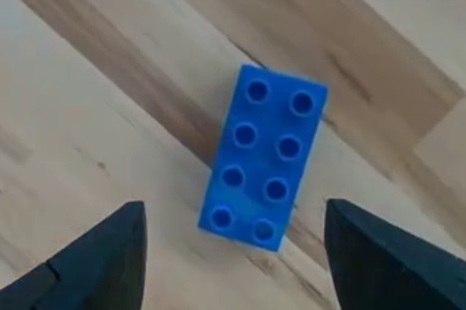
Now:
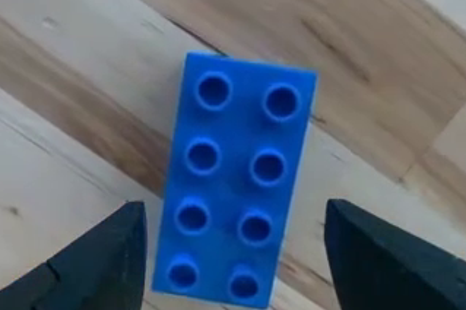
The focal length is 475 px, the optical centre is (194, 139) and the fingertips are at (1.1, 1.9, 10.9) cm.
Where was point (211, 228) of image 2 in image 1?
[245, 186]
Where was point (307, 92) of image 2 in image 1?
[320, 98]
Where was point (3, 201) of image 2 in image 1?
[95, 157]
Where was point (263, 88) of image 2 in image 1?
[291, 92]
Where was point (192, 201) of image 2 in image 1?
[234, 165]
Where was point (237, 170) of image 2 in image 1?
[267, 147]
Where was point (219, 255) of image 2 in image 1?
[249, 206]
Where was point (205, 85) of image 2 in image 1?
[252, 87]
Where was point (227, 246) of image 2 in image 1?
[254, 201]
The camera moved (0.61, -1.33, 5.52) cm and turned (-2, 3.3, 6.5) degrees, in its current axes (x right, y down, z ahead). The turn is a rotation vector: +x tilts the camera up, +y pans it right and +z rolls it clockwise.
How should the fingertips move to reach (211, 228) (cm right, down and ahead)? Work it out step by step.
Match in image 1: (245, 186)
Lens distortion: small
Corrected for the turn = (245, 186) rotated by (2, -3.3, -6.5) degrees = (221, 165)
Disparity in y = 165 − 228 = -63 px
Pixels from centre = 165 − 139 = 26 px
Depth = (focal length × move down − pixels from centre × move ahead) / disparity = (475 × (-1.33) − 26 × 5.52) / (-63) = (-631.75 − 143.52) / (-63) = -775.27 / (-63) = 12.3 cm
Right of the camera = (x − centre x) × depth / focal length = (211 − 194) × 12.3 / 475 = 0.4 cm
Down from the camera = (y − centre y) × depth / focal length = (228 − 139) × 12.3 / 475 = 2.3 cm
Offset = (right, down, depth) − fingertips = (0.4, 2.3, 12.3) − (1.1, 1.9, 10.9) = (-0.7, 0.4, 1.4) cm
Between the fingers? maybe
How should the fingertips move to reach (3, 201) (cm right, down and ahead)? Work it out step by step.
Match in image 1: (95, 157)
Lens distortion: small
Corrected for the turn = (95, 157) rotated by (2, -3.3, -6.5) degrees = (68, 153)
Disparity in x = 68 − 3 = 65 px
Pixels from centre = 68 − 194 = -126 px
Depth = (focal length × move right − pixels from centre × move ahead) / disparity = (475 × 0.61 − (-126) × 5.52) / 65 = (289.75 − (-695.52)) / 65 = 985.27 / 65 = 15.2 cm
Right of the camera = (x − centre x) × depth / focal length = (3 − 194) × 15.2 / 475 = -6.1 cm
Down from the camera = (y − centre y) × depth / focal length = (201 − 139) × 15.2 / 475 = 2.0 cm
Offset = (right, down, depth) − fingertips = (-6.1, 2.0, 15.2) − (1.1, 1.9, 10.9) = (-7.2, 0.1, 4.3) cm
Between the fingers? no
